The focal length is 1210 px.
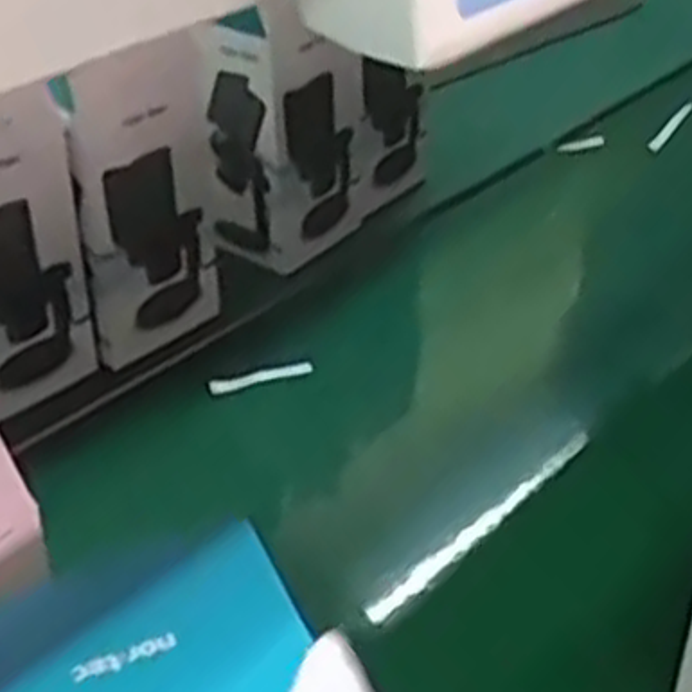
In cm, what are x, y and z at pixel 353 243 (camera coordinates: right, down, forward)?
(0.7, -10.4, 122.2)

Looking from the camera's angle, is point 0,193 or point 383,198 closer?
point 0,193

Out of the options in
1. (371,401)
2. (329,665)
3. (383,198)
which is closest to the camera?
(329,665)

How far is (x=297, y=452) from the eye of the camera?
4.682 ft

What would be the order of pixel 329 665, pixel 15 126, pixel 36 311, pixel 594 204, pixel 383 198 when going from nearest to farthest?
1. pixel 329 665
2. pixel 15 126
3. pixel 36 311
4. pixel 383 198
5. pixel 594 204

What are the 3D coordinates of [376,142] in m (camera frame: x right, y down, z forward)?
(0.029, -0.193, 1.138)

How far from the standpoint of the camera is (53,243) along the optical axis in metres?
0.913

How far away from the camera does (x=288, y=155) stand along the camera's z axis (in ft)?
3.377

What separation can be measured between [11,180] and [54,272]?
0.093 metres

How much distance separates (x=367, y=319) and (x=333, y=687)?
3.218 feet

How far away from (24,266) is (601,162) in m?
1.193

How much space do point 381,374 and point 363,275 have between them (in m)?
0.179

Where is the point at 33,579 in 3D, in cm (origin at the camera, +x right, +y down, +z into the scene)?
(-14.9, 11.1, 59.5)

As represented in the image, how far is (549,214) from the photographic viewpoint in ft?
6.621

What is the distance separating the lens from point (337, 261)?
1218 millimetres

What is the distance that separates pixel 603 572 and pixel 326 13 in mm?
2193

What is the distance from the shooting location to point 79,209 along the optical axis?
91.2 centimetres

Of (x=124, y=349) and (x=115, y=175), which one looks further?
(x=124, y=349)

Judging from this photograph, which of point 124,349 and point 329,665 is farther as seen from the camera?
point 124,349

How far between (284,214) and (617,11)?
766mm

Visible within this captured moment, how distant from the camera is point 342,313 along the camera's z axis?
127.8cm

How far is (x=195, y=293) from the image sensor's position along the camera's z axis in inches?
40.38

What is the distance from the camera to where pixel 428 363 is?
2.304m
